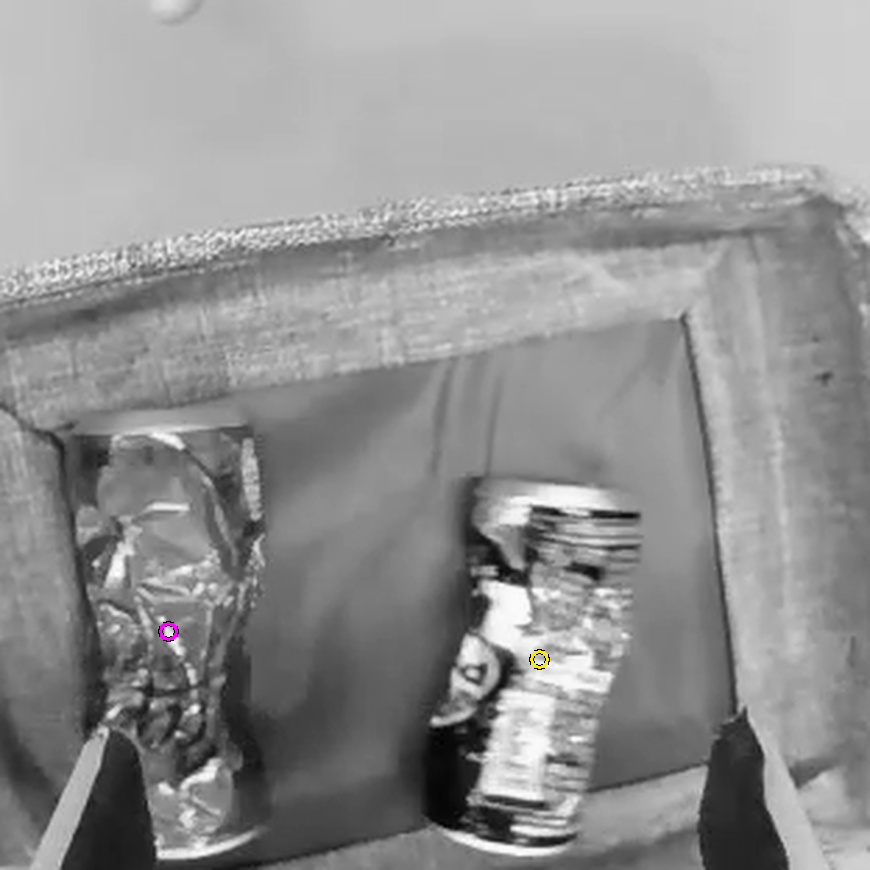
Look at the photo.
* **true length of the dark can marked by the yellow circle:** 11.0 cm
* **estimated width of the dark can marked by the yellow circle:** 4.7 cm
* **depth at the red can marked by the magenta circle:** 27.6 cm
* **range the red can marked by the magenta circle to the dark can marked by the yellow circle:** 10.7 cm
